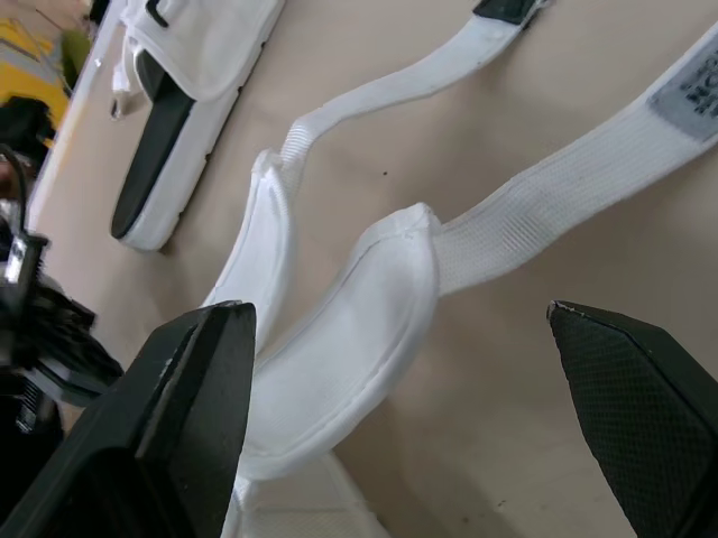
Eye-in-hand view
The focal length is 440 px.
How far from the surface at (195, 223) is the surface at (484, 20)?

214 mm or so.

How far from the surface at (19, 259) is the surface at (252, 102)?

166 mm or so.

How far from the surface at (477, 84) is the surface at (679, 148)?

77 mm or so.

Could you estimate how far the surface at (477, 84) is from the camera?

165 mm from the camera.

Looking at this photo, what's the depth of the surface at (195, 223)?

The camera is 293 mm from the surface at (195, 223).

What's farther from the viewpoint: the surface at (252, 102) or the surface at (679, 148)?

Probably the surface at (252, 102).

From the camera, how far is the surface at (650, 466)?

The depth is 67 mm.

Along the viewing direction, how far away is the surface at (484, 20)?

Depth: 162 mm.

